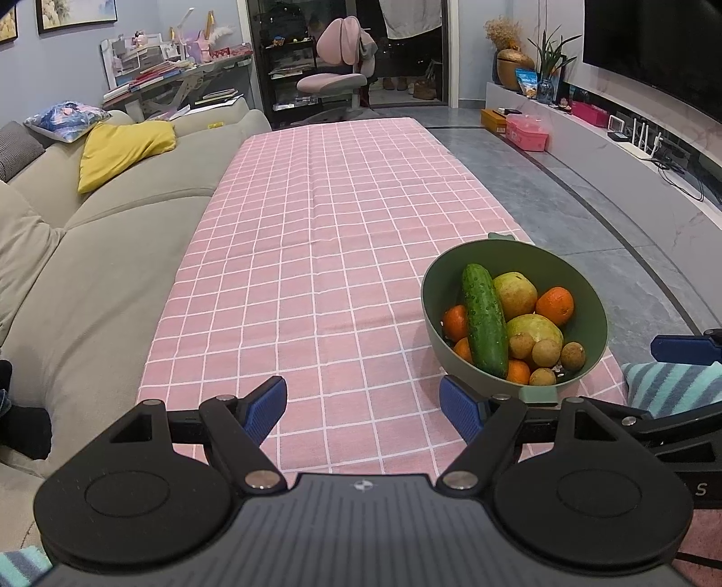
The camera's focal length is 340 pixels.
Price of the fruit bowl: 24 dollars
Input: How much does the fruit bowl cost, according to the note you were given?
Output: The fruit bowl costs 24 dollars.
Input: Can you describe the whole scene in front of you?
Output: A long table covered with a pink and white checked cloth runs through a living room, with a green bowl holding a cucumber and assorted round fruit near its right edge. A pale sofa with cushions is on the left, and a large dark screen hangs above a low bench on the right. At the back there is a cluttered desk, a pink office chair and a dark-framed doorway, while black gripper parts with blue pads fill the foreground.
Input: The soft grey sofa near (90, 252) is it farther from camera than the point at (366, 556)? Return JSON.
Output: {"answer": true}
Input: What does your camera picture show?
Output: It shows a living room with a long table under a pink checked cloth, a green bowl of fruit and a cucumber on it, and a pale sofa alongside.
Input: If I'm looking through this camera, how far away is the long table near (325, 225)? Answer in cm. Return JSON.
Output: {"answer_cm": 55.8}
